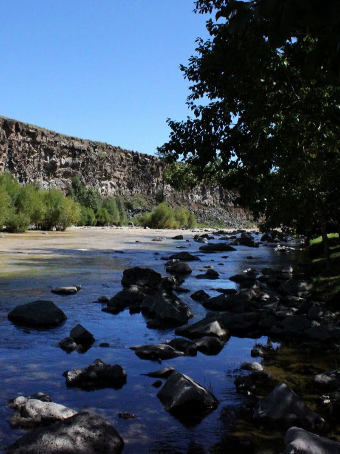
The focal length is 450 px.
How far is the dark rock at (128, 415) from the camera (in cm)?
527.7
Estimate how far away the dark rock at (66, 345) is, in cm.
807.0
